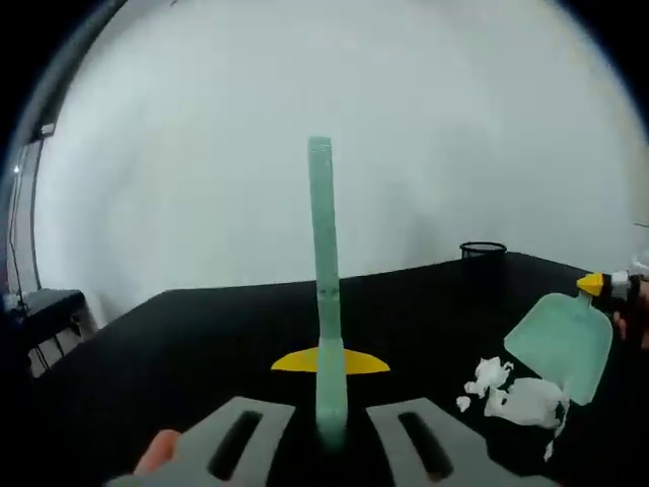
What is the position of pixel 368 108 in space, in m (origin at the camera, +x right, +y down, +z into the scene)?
(0.099, -0.381, 0.480)

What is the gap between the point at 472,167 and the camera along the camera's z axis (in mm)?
541

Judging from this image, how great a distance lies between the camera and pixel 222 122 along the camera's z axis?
17.42 inches

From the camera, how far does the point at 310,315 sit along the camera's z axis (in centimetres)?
33.9

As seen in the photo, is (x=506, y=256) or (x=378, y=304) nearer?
(x=378, y=304)

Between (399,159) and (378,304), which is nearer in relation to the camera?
(378,304)

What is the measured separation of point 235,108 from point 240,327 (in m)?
0.533

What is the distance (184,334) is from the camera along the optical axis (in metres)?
0.266

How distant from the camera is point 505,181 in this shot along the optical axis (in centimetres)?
56.0

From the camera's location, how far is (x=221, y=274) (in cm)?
52.0

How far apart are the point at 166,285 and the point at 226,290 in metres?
0.238

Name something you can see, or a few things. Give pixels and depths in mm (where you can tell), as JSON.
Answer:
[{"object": "pale wall", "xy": [303, 122], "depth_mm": 471}, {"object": "pale green dustpan", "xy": [563, 339]}, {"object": "black tabletop", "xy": [254, 324], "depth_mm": 314}, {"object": "black mesh cup", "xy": [484, 251]}, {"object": "green handle", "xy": [325, 274]}]

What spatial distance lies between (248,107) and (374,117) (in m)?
0.338

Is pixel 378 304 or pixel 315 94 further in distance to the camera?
pixel 315 94

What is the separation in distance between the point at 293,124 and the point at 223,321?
473 mm

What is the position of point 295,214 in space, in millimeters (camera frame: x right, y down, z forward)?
(-89, -86, 514)

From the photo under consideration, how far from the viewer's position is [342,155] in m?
0.499

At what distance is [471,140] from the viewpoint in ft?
1.719
